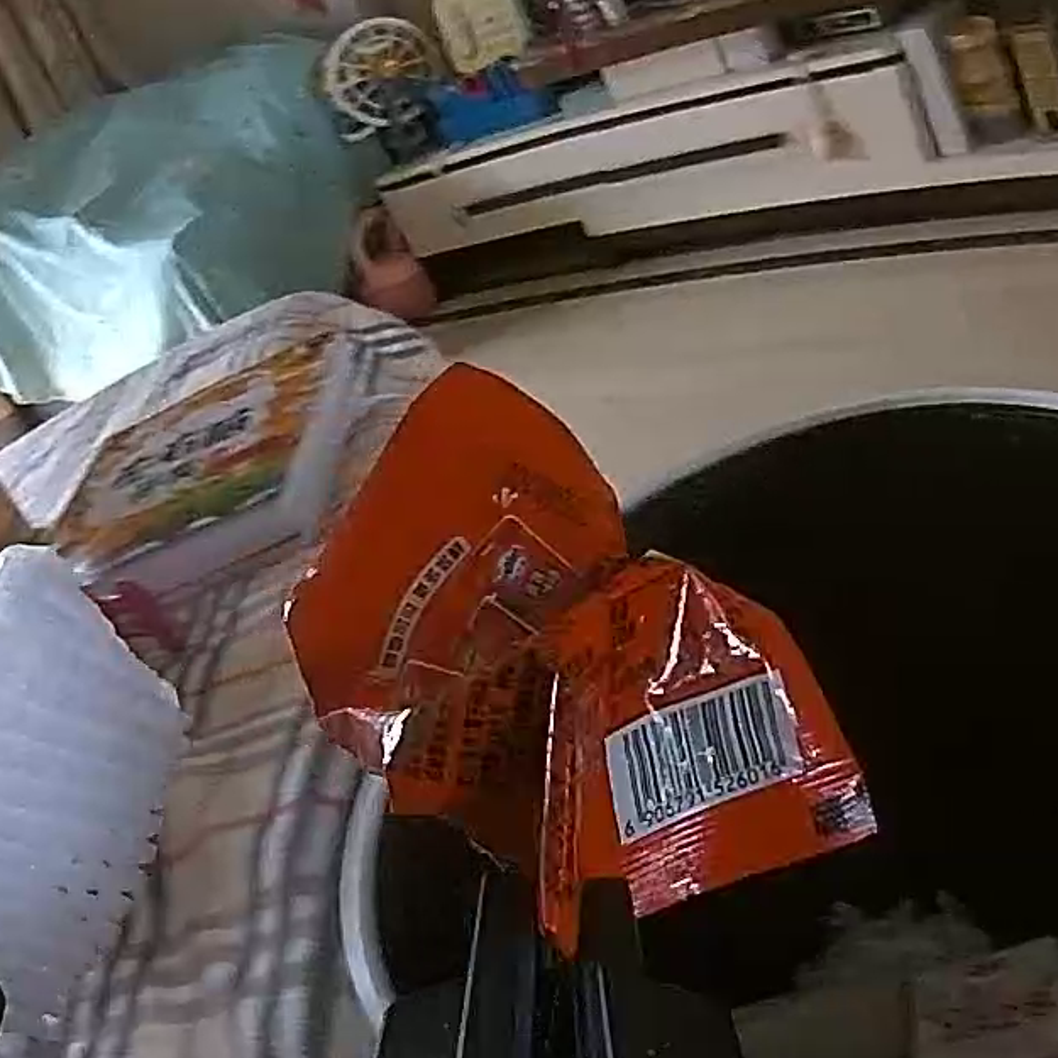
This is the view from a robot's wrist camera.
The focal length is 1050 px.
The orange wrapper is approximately 4.3 cm in width.
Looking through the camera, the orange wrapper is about 12.9 cm away.
